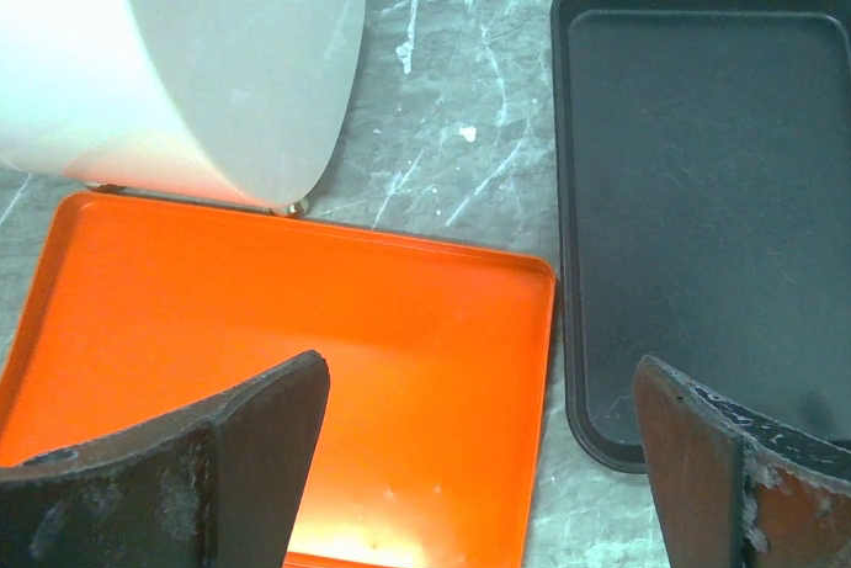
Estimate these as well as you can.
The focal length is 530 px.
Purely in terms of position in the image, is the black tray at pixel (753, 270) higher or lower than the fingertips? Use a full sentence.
The black tray at pixel (753, 270) is higher in the image.
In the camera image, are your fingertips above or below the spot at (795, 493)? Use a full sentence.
In the camera image, the fingertips are above the spot at (795, 493).
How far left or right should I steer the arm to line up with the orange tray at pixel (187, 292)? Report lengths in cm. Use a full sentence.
The off-center distance of the orange tray at pixel (187, 292) from the gripper centerline is 19.5 centimetres left.
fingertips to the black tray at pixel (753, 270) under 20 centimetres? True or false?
false
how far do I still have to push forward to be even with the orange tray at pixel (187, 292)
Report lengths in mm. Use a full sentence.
The forward offset of the orange tray at pixel (187, 292) from the gripper's fingertips along the approach axis is 134 millimetres.
